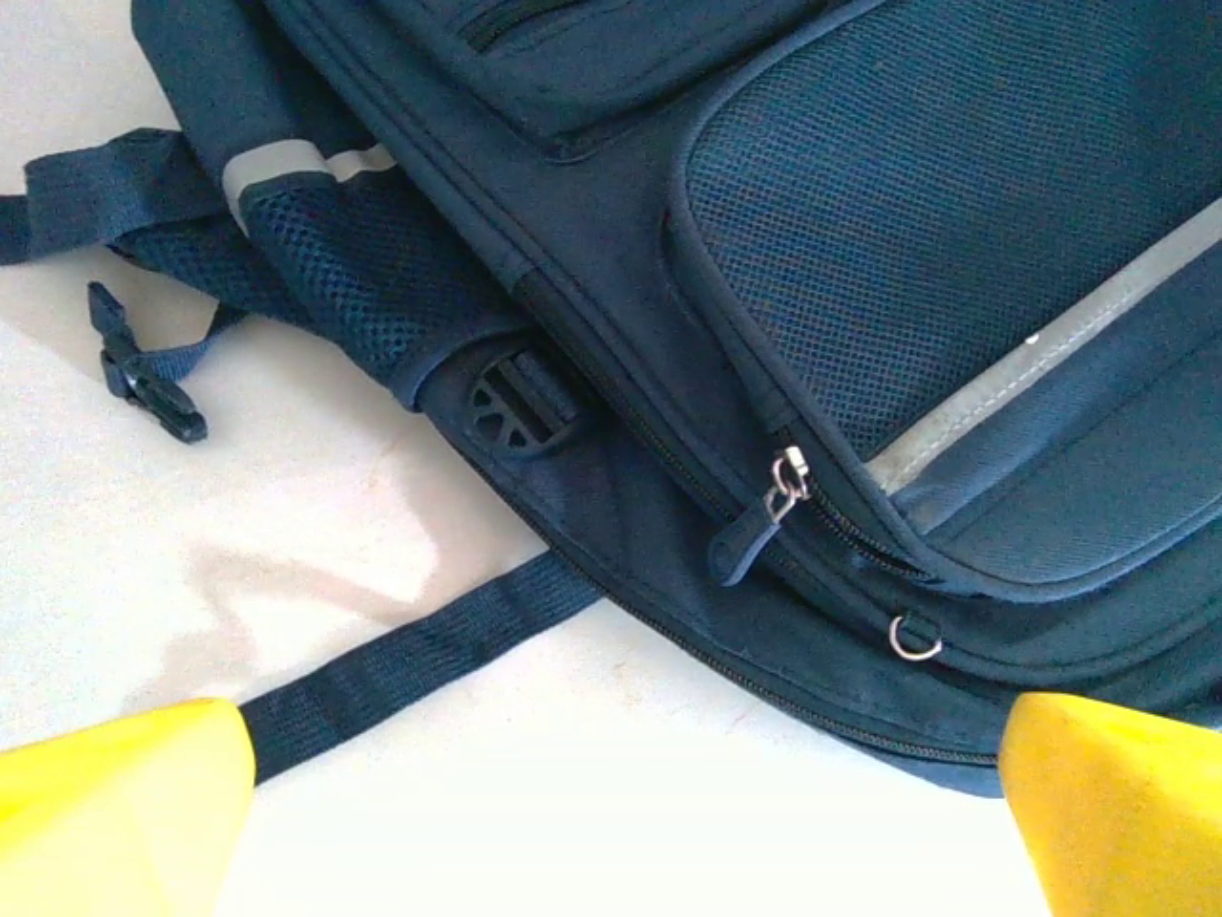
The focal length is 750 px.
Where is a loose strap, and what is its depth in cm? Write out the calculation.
Position in the image: (401, 679)
Edge pixels: (397, 628), (429, 692)
Apparent size = sqrt((429 - 397)**2 + (692 - 628)**2) = 72 px
Physical size ~ 2.3 cm
Depth = focal length * physical size / apparent size = 750 * 2.3 / 72 = 24.0 cm
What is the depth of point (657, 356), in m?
0.191
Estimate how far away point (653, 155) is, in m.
0.199
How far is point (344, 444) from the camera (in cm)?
25.6
